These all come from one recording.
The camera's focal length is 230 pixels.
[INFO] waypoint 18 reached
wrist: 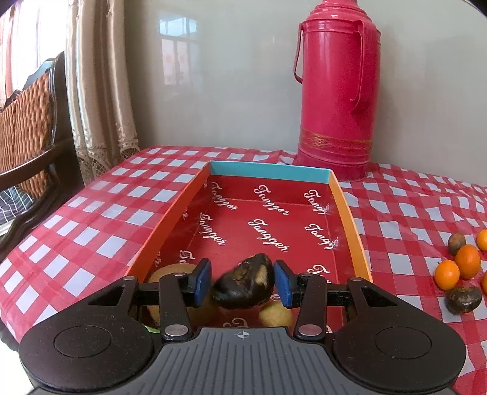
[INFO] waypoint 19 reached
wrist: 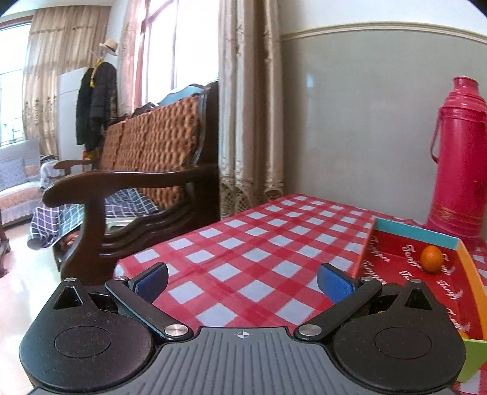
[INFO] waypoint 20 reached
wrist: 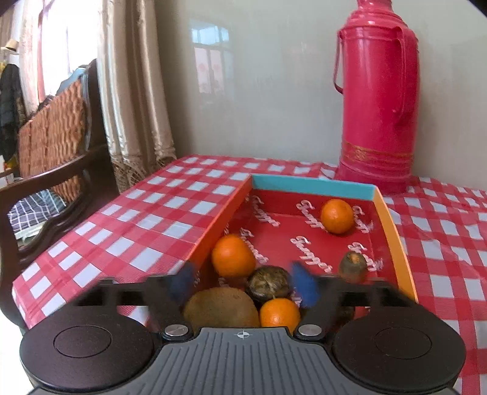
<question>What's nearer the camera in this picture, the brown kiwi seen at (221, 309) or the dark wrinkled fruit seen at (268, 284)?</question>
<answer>brown kiwi</answer>
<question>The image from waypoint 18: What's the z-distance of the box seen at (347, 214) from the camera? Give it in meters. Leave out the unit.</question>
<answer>0.199</answer>
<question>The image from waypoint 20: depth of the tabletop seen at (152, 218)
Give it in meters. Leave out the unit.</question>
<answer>0.322</answer>
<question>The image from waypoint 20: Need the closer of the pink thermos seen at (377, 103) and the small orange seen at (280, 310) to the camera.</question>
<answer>small orange</answer>
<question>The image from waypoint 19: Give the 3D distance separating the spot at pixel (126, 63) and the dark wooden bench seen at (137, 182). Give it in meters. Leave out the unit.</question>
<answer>1.549</answer>
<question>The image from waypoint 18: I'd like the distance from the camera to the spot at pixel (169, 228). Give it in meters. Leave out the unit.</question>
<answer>0.199</answer>
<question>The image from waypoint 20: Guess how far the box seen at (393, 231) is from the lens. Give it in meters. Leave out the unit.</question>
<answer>0.174</answer>
